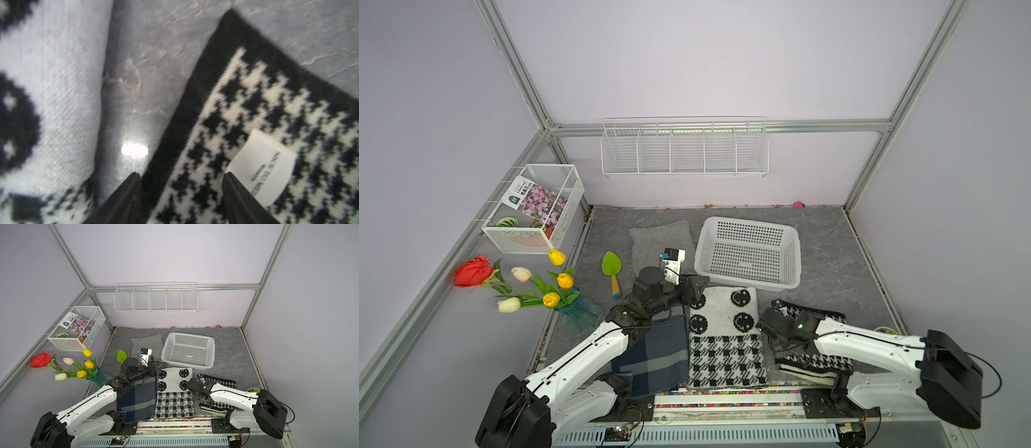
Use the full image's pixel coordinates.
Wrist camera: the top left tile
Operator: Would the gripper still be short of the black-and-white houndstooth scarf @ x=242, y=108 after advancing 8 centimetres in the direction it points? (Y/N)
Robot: N.
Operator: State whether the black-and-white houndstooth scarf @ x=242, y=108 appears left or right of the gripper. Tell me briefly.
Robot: Relative to the gripper, the black-and-white houndstooth scarf @ x=242, y=108 is on the right.
